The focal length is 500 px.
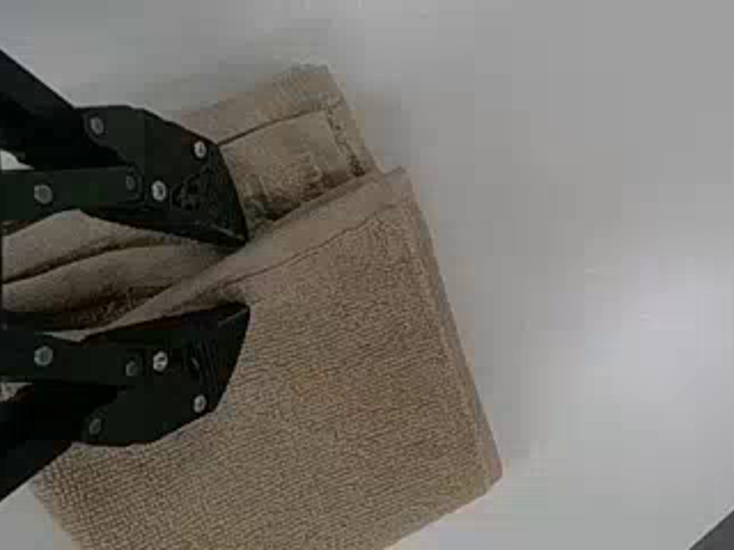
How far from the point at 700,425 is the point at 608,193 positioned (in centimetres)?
15.9

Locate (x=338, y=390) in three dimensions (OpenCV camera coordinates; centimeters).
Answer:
(-1.2, 4.9, 21.3)

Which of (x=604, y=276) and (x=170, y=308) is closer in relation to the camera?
(x=170, y=308)

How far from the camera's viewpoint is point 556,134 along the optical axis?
0.256 metres

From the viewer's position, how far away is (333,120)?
0.205 metres

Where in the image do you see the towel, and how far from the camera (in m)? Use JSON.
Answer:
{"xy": [349, 344], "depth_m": 0.211}

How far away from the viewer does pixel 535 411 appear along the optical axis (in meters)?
0.268

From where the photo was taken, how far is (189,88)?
0.226m

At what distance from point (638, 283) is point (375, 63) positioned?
189mm

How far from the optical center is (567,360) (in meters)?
0.269

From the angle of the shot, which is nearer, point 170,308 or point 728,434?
point 170,308

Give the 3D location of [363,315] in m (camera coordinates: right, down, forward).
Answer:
(-0.001, 0.017, 0.210)

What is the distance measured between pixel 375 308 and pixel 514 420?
0.117m

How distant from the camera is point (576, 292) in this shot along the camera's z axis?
0.266m

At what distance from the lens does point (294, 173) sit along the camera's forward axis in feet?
0.674

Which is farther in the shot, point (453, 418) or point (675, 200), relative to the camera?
point (675, 200)

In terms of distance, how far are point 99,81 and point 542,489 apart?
0.978ft

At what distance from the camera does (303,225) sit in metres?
0.199
